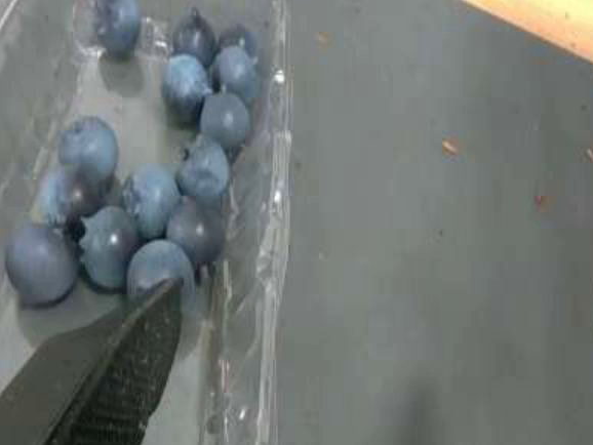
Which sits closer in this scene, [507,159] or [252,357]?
[252,357]

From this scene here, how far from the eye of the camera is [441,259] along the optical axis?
0.683 ft

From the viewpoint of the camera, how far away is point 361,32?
0.978 feet

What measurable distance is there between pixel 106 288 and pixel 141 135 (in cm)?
6.3

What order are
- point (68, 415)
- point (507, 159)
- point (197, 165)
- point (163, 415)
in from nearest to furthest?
point (68, 415), point (163, 415), point (197, 165), point (507, 159)

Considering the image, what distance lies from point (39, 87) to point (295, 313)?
133 millimetres

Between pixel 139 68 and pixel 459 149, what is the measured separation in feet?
0.518

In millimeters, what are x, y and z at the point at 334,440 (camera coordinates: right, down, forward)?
(13, 53, 157)

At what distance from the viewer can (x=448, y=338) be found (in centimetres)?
18.6

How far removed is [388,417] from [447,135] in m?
0.135

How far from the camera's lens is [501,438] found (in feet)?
0.542

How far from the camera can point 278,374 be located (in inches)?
6.61

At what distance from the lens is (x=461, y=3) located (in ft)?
1.122

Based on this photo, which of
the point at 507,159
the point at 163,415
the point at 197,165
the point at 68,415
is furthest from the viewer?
the point at 507,159

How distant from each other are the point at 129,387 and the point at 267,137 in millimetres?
145

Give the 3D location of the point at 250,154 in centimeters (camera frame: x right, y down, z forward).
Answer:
(-1.9, -2.2, 22.4)

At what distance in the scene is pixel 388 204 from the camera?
0.223 meters

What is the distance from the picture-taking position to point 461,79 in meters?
0.289

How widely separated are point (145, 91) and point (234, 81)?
0.132 ft

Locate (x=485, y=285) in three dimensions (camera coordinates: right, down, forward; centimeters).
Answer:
(8.0, 2.0, 20.4)

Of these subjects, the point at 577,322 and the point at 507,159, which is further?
the point at 507,159

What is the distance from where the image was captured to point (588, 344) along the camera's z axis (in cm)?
19.5

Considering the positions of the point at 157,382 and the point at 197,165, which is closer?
the point at 157,382
